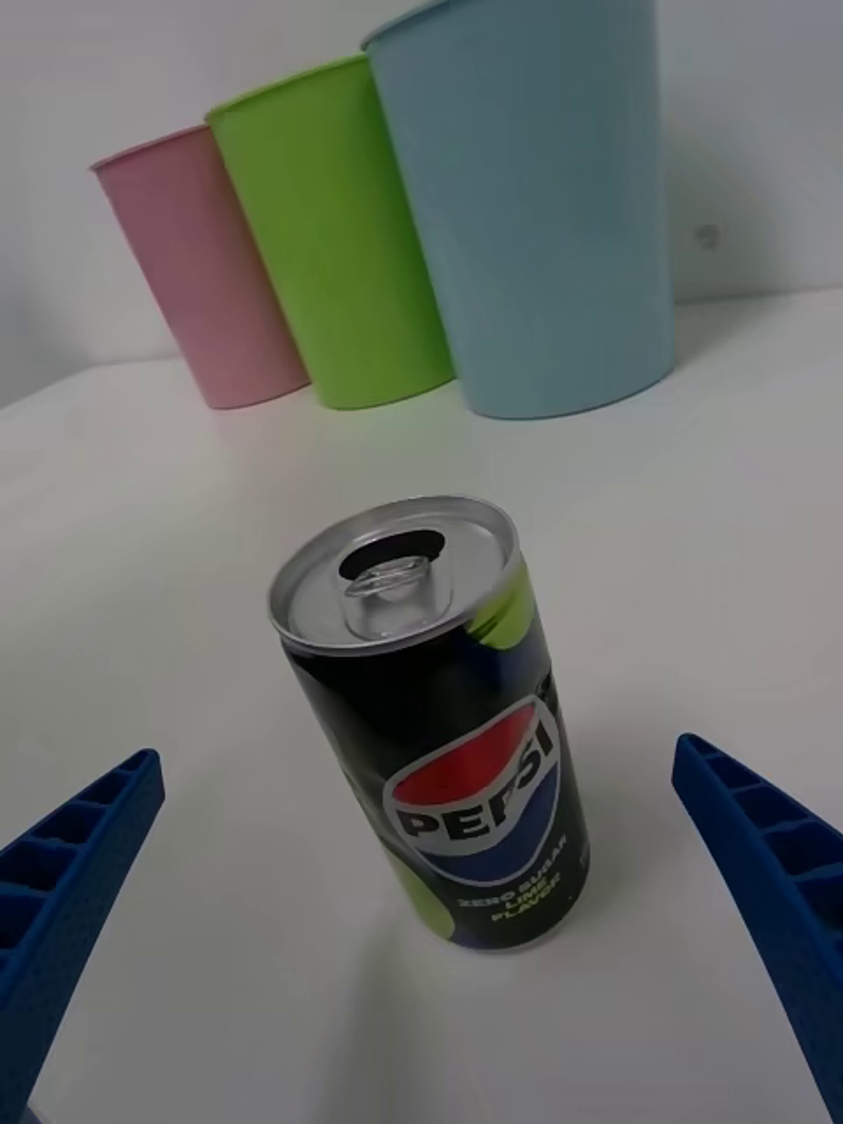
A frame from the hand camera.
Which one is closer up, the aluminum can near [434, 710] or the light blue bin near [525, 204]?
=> aluminum can
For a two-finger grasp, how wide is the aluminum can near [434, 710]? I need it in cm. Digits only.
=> 5.1
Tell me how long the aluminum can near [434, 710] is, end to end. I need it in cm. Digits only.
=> 11.1
